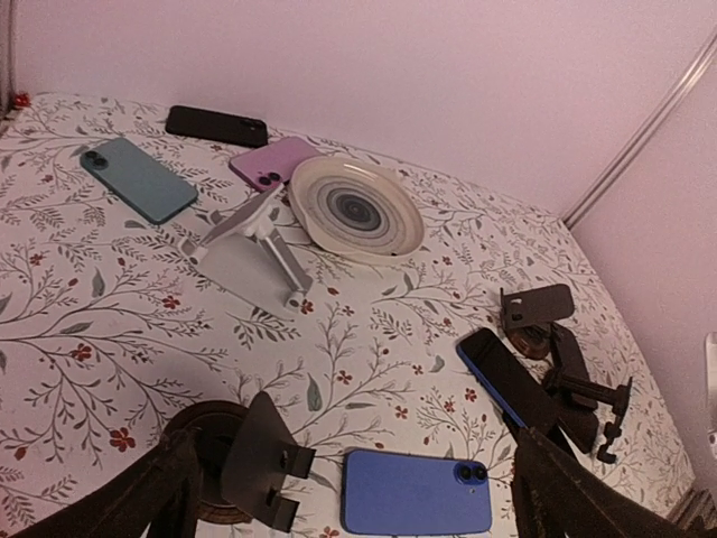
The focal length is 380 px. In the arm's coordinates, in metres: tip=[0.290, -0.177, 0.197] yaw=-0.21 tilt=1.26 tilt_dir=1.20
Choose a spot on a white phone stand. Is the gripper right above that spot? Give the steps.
White phone stand: at (230, 260)
Going straight down, the gripper lands at: (250, 509)
Offset right in the picture ~ -0.046 m
Offset up in the picture ~ 0.220 m
Picture right, in the arm's axes = (cos(yaw), sin(yaw)) = (cos(-0.21), sin(-0.21)) = (0.978, -0.208)
Picture up, in the arm's axes = (-sin(yaw), cos(yaw)) = (0.208, 0.978)
Move = offset right * picture right + offset up * picture up = -0.046 * (0.978, -0.208) + 0.220 * (0.208, 0.978) = (0.001, 0.225) m
New position = tip + move = (0.290, -0.177) + (0.001, 0.225) = (0.291, 0.048) m
Distance to move = sqrt(0.001**2 + 0.225**2) = 0.225 m
Lined up (within 0.02 m)? 0.225 >= 0.02, so no
